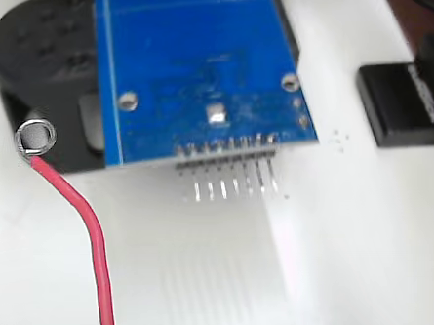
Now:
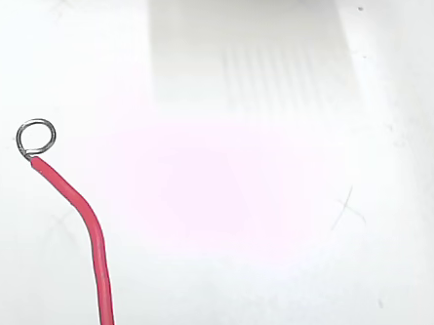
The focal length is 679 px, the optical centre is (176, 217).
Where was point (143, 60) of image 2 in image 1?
[88, 271]
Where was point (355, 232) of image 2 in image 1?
out of view
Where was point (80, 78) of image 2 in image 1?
[34, 294]
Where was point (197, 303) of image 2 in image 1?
out of view
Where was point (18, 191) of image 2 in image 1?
out of view
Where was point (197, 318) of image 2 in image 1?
out of view
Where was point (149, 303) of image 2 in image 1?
out of view
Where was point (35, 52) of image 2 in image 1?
out of view
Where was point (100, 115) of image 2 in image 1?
out of view
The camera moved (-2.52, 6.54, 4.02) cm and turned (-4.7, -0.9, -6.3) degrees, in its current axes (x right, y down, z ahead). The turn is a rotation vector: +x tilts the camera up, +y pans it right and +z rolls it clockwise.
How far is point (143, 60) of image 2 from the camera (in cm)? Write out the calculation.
In image 1: (88, 271)
Lens distortion: too large to triangulate
Estimated depth ≈ 29.6 cm
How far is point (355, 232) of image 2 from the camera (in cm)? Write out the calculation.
In image 1: out of view, so can't triangulate
Estimated depth ≈ 25.7 cm
